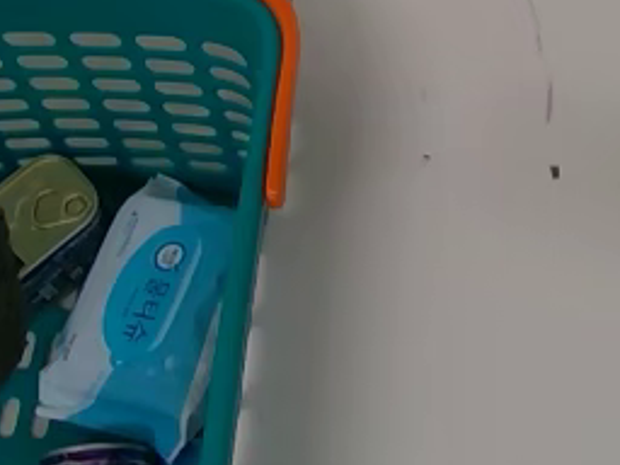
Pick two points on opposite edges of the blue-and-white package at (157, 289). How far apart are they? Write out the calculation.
True span ≈ 13.5 cm
Edges: (109, 430), (191, 192)
Apparent span = √((191 - 109)² + (430 - 192)²) = 252 px
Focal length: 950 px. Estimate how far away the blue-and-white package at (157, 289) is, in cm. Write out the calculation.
Depth = focal length · true span / apparent span = 950 · 13.5 / 252 = 50.9 cm
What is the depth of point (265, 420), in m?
0.376
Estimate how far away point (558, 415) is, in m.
0.374
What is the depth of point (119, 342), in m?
0.485
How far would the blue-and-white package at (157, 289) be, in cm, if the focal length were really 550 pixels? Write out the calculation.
Depth = focal length · true span / apparent span = 550 · 13.5 / 252 = 29.5 cm
